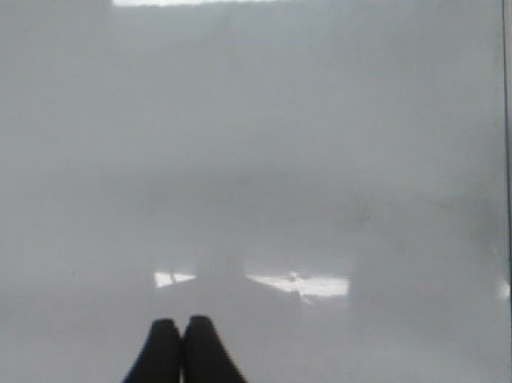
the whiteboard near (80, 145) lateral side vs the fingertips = left
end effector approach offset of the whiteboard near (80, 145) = 21.8 centimeters
